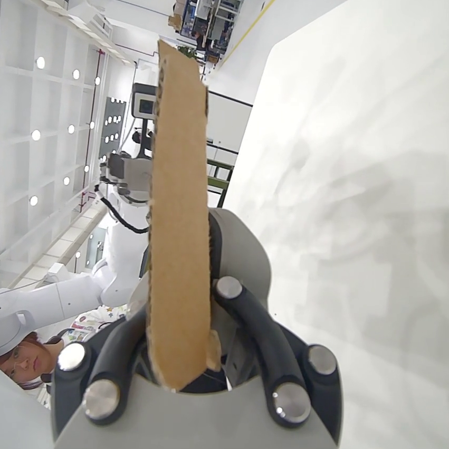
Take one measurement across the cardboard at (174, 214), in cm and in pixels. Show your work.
True size: about 1.9 cm
Endpoints: (150, 216), (207, 213)
Size in the image = sqrt((207 - 150)^2 + (216 - 213)^2) = 57 px
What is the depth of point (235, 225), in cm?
10.6
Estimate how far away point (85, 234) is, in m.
6.033
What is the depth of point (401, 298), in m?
0.163
